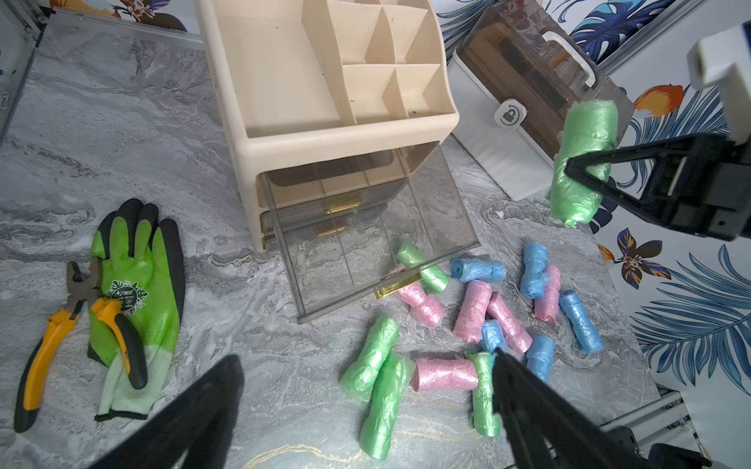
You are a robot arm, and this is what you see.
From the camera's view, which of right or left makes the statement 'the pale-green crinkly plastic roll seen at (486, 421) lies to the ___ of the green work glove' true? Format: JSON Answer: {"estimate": "right"}
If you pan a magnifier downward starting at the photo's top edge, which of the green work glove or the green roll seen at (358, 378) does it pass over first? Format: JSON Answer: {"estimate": "the green work glove"}
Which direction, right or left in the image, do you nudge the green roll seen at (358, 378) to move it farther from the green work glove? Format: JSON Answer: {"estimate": "right"}
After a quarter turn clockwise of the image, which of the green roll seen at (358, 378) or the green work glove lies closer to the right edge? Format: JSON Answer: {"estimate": "the green work glove"}
